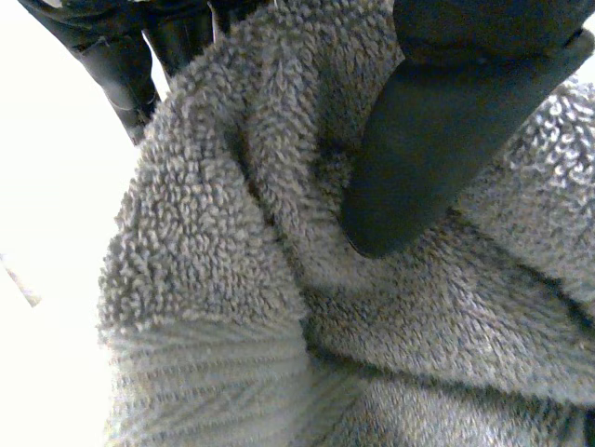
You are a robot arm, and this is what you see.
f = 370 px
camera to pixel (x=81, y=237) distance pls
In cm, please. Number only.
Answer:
59.3
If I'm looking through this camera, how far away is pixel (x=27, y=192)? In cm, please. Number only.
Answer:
55.6
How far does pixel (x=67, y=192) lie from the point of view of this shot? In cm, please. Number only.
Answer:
57.3
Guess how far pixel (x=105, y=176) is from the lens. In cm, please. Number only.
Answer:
58.5
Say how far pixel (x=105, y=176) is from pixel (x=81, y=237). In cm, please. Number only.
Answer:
10.9
